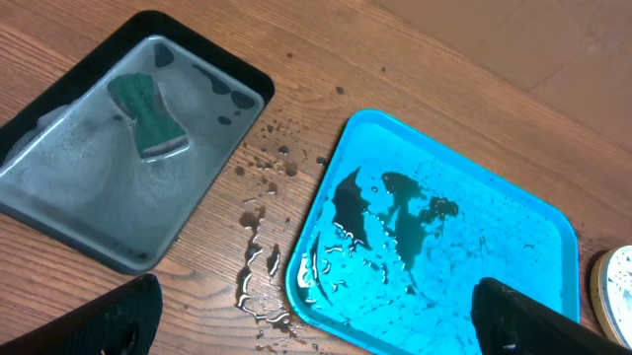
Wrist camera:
(1) Camera-to-pixel (216, 178) range in centimetres?
Solution: ~37.2 cm
(2) i need the depth for the green sponge at pixel (148, 119)
Give it in centimetres.
Solution: ~34.0 cm
(3) I want to know how far pixel (459, 136) is from the camera. Give it in centimetres.
Solution: ~52.0 cm
(4) Where along the depth axis is pixel (162, 244), counting from the camera in centimetres?
Solution: ~32.6 cm
